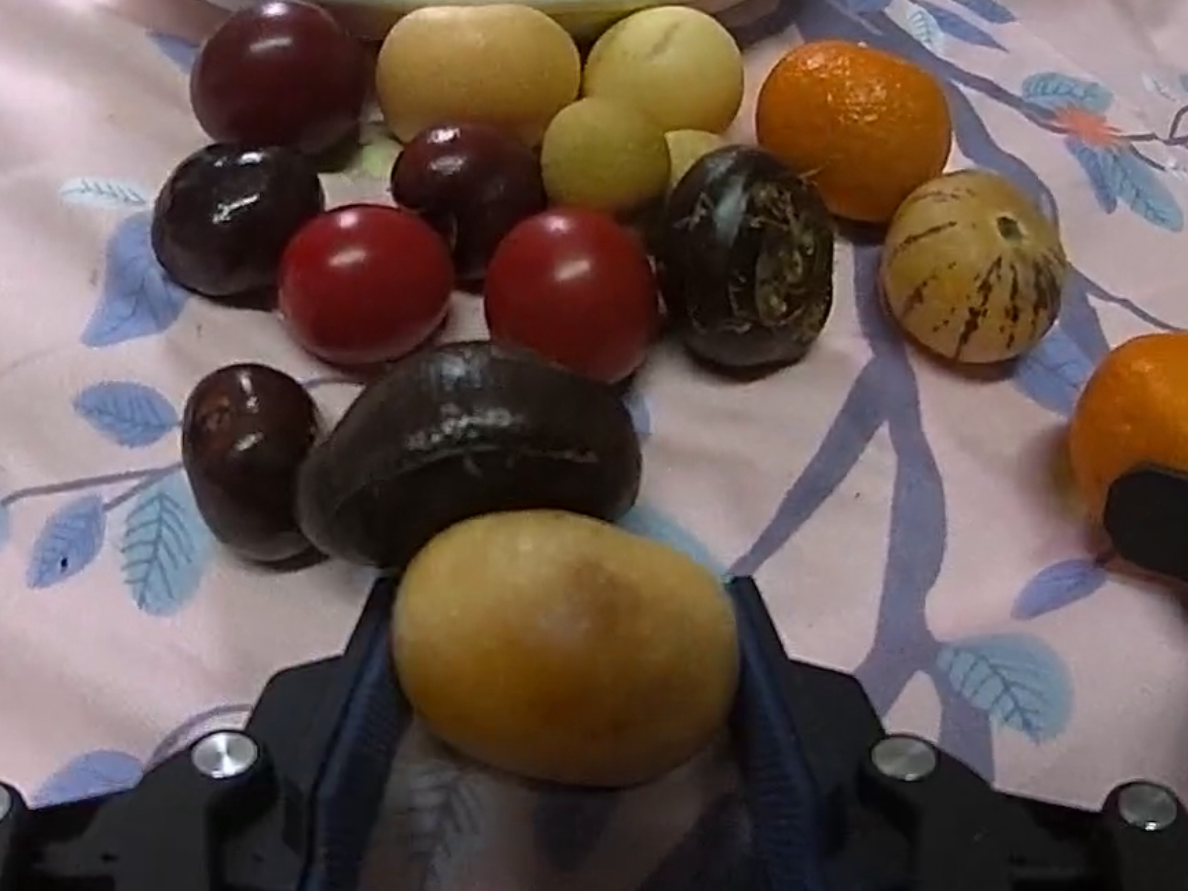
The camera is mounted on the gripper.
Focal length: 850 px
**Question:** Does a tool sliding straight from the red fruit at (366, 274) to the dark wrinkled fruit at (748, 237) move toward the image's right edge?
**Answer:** yes

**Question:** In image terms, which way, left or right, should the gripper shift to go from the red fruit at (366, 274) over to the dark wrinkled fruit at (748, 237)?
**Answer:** right

